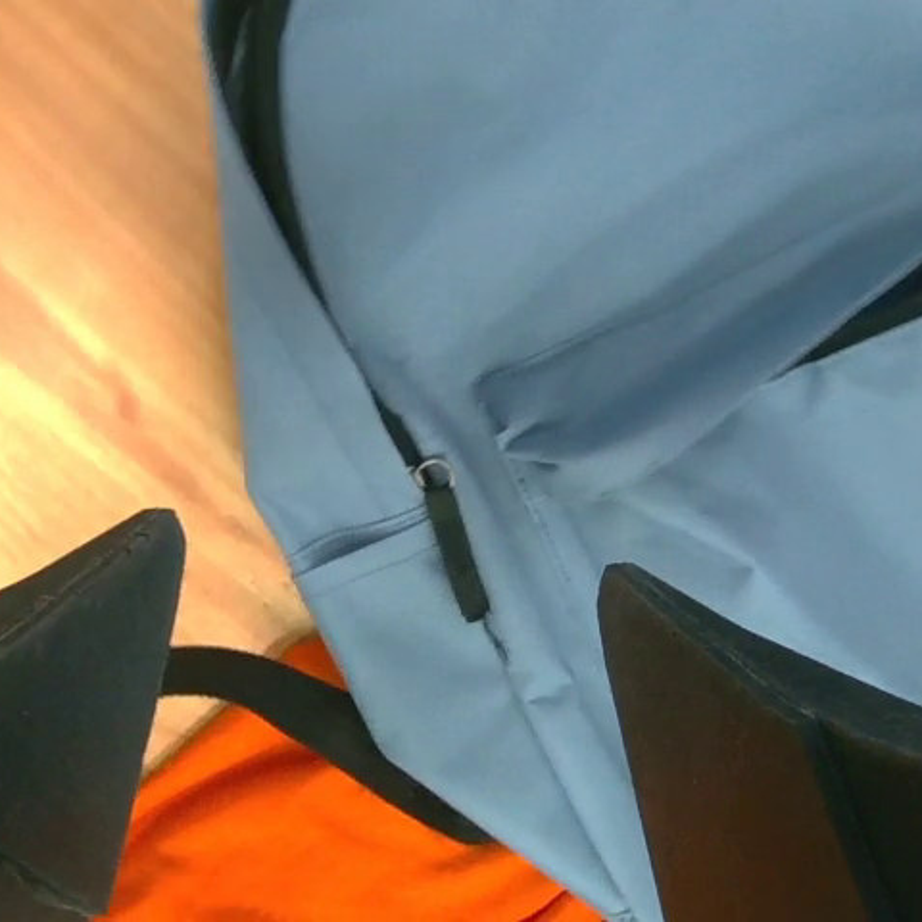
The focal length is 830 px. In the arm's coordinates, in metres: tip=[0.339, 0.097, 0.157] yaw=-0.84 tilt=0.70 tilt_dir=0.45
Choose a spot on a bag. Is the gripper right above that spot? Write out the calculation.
Bag: at (707, 298)
Going straight down, the gripper lands at: (307, 461)
Gap right in the picture: about 0.133 m
Gap up in the picture: about 0.050 m
Picture right, in the arm's axes = (cos(yaw), sin(yaw)) = (cos(-0.84), sin(-0.84)) = (0.667, -0.745)
Picture up, in the arm's axes = (-sin(yaw), cos(yaw)) = (0.745, 0.667)
Move = gap right * picture right + gap up * picture up = 0.133 * (0.667, -0.745) + 0.050 * (0.745, 0.667) = (0.126, -0.066) m
Target = tip + move = (0.339, 0.097) + (0.126, -0.066) = (0.465, 0.031) m
Distance to move = sqrt(0.126^2 + (-0.066)^2) = 0.142 m
Lined up (within 0.02 m)? 0.142 >= 0.02, so no
